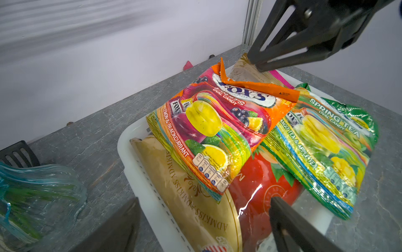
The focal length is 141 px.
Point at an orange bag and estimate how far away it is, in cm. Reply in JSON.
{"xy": [217, 122], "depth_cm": 16.2}
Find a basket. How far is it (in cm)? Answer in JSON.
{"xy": [121, 150], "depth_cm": 20.5}
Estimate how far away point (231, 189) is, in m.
0.15
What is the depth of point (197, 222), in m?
0.15
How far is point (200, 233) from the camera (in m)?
0.14
